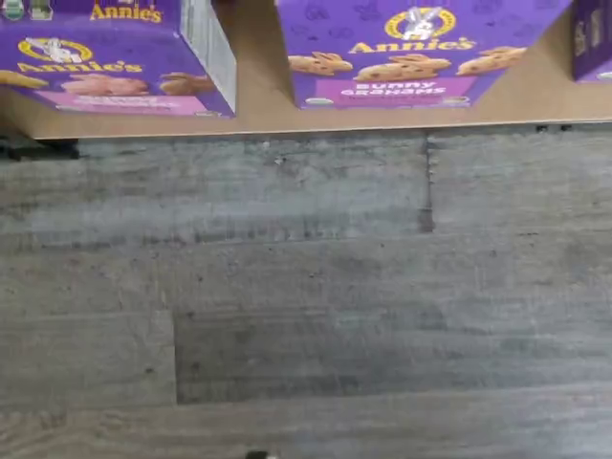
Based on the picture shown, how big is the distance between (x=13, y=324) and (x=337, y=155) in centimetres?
33.3

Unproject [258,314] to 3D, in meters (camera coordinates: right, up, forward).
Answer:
(-0.051, -0.068, 0.524)

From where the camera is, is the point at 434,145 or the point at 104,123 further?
the point at 434,145

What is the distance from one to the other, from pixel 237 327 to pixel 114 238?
5.49 inches

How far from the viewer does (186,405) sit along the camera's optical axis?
0.523 m

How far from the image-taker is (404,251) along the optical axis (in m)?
0.524

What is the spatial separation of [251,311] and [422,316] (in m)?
0.155

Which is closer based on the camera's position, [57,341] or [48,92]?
[48,92]

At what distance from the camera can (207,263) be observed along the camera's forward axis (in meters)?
0.527

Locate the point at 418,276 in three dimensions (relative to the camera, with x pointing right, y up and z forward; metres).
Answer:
(0.095, -0.034, 0.523)

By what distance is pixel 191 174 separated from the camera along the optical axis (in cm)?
53.1

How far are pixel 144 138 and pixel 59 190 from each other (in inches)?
3.60

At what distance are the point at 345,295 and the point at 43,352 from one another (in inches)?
10.99

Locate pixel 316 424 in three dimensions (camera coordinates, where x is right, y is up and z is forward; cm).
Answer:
(0.2, -16.5, 52.0)

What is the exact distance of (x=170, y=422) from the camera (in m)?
0.523

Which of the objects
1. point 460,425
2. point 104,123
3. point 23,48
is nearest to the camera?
point 23,48

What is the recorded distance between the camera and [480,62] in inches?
13.64

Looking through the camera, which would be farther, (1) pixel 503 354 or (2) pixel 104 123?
(1) pixel 503 354

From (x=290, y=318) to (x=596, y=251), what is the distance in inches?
11.10

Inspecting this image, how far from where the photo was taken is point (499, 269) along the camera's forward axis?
522mm

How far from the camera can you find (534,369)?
20.41 inches

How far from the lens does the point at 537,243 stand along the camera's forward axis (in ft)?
1.715

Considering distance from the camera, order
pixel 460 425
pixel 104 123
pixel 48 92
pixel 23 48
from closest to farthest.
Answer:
pixel 23 48, pixel 48 92, pixel 104 123, pixel 460 425
